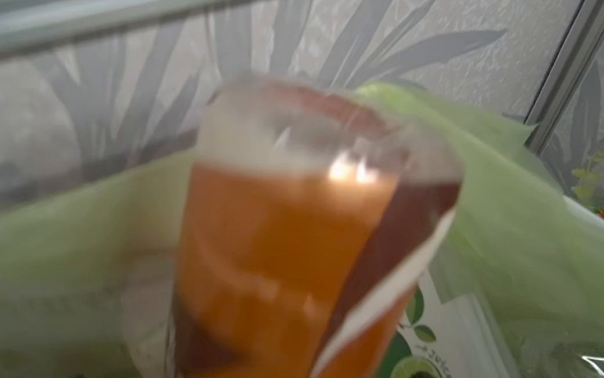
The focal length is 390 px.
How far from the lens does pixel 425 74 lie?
469mm

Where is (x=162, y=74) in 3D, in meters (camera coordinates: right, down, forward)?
(-0.104, -0.079, 0.275)

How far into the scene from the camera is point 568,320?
201 mm

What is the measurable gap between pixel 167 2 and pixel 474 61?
0.413m

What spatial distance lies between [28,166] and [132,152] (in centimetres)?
7.3

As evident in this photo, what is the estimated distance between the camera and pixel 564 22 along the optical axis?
582 mm

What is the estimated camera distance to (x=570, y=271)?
0.193 m

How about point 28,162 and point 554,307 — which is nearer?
point 554,307

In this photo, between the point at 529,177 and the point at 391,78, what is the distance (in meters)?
0.265

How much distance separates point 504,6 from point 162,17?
406mm

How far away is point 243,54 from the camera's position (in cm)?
30.7

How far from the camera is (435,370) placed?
188 millimetres

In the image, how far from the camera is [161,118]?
0.294 m

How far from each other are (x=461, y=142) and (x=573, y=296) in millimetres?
82

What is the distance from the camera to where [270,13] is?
0.301m

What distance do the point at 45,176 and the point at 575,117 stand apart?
0.718 metres

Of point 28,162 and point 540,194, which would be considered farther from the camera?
point 28,162

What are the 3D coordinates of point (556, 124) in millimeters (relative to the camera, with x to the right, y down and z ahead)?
(393, -97, 677)

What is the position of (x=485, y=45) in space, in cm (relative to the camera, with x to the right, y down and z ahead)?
(21.7, -16.5, 50.6)

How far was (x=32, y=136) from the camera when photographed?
0.791 ft
